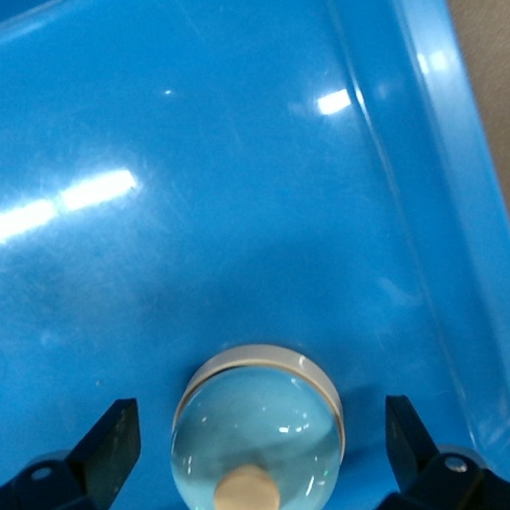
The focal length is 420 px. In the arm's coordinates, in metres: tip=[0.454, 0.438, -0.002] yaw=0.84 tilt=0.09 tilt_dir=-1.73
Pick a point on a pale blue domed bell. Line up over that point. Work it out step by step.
Pale blue domed bell: at (258, 441)
Where the gripper would land: (262, 404)
Gap right in the image ~ 0.003 m
Gap up in the image ~ 0.007 m (as if seen from straight overhead; perspective puts the point's pixel below the landing spot)
Image right, in the arm's axes = (cos(yaw), sin(yaw)) = (cos(0.84), sin(0.84)) = (0.667, 0.745)
Image up, in the arm's axes = (-sin(yaw), cos(yaw)) = (-0.745, 0.667)
Move = gap right * image right + gap up * image up = 0.003 * (0.667, 0.745) + 0.007 * (-0.745, 0.667) = (-0.003, 0.007) m
Goal = tip + move = (0.454, 0.438) + (-0.003, 0.007) = (0.451, 0.445) m
Distance to move = sqrt((-0.003)**2 + 0.007**2) = 0.008 m
Lined up before moving (within 0.02 m)? 0.008 < 0.02, so yes
